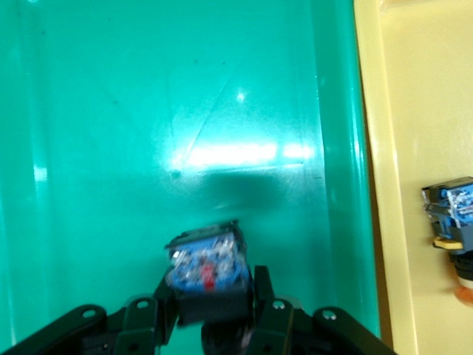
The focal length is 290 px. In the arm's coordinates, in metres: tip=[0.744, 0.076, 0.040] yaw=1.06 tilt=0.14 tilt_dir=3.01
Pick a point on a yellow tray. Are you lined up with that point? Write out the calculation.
Yellow tray: at (416, 44)
Going straight down, the gripper lands at: (219, 282)
Error right in the picture ≈ 0.133 m
Error up in the picture ≈ 0.151 m
Picture right, in the arm's axes = (cos(yaw), sin(yaw)) = (cos(1.06), sin(1.06)) = (0.489, 0.872)
Picture up, in the arm's axes = (-sin(yaw), cos(yaw)) = (-0.872, 0.489)
Move = error right × picture right + error up × picture up = 0.133 × (0.489, 0.872) + 0.151 × (-0.872, 0.489) = (-0.067, 0.190) m
Goal = tip + move = (0.744, 0.076) + (-0.067, 0.190) = (0.677, 0.266) m
Distance to move = √((-0.067)² + 0.190²) = 0.201 m
Lined up (within 0.02 m)? 0.201 ≥ 0.02, so no
